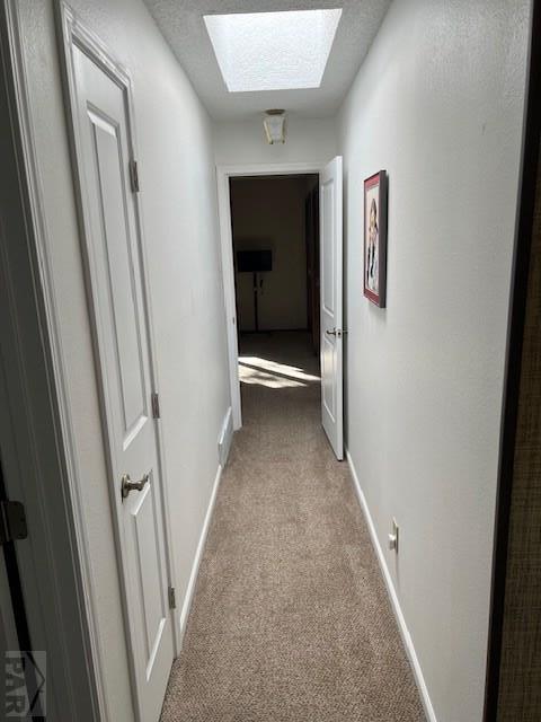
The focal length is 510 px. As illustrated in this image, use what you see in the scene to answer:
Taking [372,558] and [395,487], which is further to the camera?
[372,558]

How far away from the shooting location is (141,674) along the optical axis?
1.54 meters

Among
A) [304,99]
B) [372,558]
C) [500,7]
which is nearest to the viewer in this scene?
[500,7]

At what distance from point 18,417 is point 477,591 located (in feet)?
3.69

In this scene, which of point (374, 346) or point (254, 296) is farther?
point (254, 296)

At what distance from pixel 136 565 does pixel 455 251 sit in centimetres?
129

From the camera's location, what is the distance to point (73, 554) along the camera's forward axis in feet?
3.63

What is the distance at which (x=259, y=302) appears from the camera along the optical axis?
8.67 m

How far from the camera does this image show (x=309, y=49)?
2736 millimetres

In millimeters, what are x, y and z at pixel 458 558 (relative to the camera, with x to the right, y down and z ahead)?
(503, 531, 1373)

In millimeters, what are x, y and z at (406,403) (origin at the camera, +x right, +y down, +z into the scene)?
(511, 159, 1927)

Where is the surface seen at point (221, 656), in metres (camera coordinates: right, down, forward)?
(-0.19, 1.16, 2.01)

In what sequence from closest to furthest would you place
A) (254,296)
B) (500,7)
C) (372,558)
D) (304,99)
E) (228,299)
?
(500,7), (372,558), (304,99), (228,299), (254,296)

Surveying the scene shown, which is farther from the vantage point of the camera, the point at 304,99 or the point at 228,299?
the point at 228,299

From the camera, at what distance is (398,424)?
208 centimetres

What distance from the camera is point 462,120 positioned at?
1245mm

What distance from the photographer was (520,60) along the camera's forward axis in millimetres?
940

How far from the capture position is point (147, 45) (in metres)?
1.91

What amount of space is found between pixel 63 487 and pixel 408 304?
1300mm

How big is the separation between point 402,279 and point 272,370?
4389 mm

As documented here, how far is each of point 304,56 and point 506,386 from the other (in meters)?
2.48

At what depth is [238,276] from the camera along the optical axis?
27.7 ft

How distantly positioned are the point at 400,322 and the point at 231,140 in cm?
255
